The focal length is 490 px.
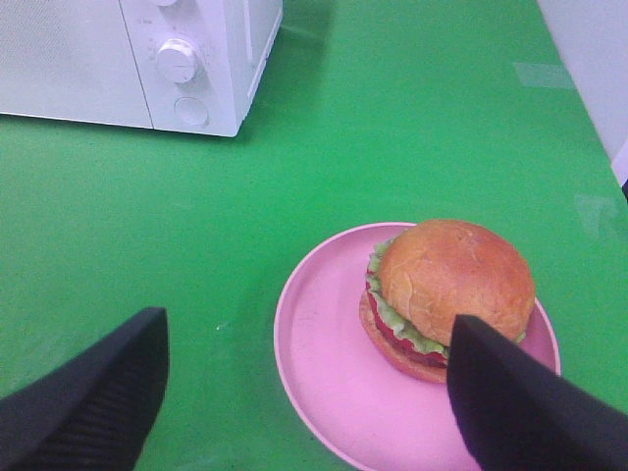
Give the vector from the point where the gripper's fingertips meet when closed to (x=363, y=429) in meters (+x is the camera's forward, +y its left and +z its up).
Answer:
(0.223, -0.034, -0.116)

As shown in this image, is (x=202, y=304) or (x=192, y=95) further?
(x=192, y=95)

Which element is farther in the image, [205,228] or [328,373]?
[205,228]

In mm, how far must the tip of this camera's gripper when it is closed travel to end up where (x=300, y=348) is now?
269

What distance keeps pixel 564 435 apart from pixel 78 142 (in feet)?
1.827

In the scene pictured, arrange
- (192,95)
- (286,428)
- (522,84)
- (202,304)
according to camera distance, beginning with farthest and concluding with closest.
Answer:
(522,84)
(192,95)
(202,304)
(286,428)

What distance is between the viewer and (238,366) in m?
0.374

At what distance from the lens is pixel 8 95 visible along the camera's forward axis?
513mm

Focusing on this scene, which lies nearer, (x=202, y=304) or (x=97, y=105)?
(x=202, y=304)

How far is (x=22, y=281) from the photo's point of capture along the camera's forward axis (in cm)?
42.1

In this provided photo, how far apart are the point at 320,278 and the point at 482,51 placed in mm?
434

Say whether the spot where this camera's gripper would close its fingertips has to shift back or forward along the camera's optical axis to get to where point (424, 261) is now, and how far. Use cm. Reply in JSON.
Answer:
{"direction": "forward", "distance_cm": 20.5}

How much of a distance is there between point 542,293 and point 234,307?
261 millimetres

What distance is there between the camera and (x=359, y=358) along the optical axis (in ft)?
1.236

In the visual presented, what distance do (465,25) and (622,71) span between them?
24.4 cm

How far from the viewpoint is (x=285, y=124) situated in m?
0.563

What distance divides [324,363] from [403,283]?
0.314 feet

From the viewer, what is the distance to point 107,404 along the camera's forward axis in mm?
83

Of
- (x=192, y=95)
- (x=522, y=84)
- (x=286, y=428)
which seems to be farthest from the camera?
(x=522, y=84)

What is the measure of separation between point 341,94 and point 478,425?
21.01 inches

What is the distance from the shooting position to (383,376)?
14.51 inches

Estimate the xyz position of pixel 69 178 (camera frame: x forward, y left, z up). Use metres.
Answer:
(0.500, 0.248, 0.040)

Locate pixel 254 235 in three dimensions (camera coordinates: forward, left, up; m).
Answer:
(0.456, 0.056, -0.017)

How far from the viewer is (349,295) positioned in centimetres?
41.2

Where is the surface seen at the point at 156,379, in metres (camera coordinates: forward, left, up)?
(0.106, 0.034, -0.035)

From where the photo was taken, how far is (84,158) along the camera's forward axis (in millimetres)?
519

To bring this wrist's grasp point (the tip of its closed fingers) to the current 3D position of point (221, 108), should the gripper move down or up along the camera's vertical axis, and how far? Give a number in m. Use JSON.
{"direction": "up", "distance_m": 0.142}
